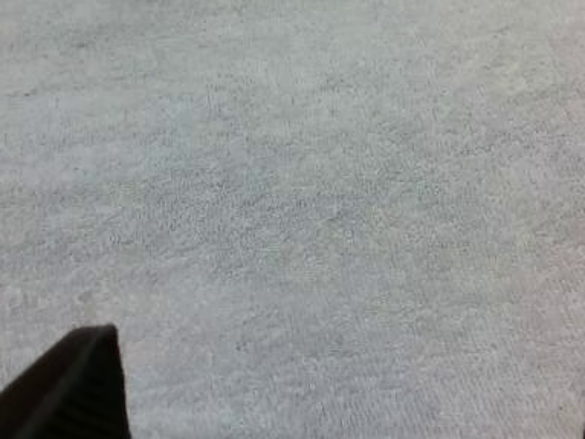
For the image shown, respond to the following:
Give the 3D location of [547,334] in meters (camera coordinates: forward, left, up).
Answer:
(0.367, -0.100, -0.045)

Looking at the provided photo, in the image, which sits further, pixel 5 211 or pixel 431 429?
pixel 5 211

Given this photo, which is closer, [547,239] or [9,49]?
[547,239]

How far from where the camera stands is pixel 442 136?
0.447 metres

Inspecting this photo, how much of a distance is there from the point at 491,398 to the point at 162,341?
136mm

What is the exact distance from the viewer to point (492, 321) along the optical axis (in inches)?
14.76

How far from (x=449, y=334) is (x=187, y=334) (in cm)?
10.9

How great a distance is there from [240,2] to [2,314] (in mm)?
233

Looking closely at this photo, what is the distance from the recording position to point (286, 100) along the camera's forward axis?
0.482 meters

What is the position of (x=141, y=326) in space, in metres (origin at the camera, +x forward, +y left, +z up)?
(0.401, 0.065, -0.046)

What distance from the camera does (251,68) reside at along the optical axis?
19.81 inches

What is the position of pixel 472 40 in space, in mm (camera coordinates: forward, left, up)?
(490, -96, 95)

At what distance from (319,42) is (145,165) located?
12.1 cm

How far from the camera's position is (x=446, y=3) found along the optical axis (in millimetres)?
513

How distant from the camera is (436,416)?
0.351m

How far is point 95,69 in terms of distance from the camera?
0.523m

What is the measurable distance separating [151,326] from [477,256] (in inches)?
5.60

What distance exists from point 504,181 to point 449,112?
53 mm

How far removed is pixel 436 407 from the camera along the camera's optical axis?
0.354 meters

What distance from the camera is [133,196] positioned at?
0.453 meters
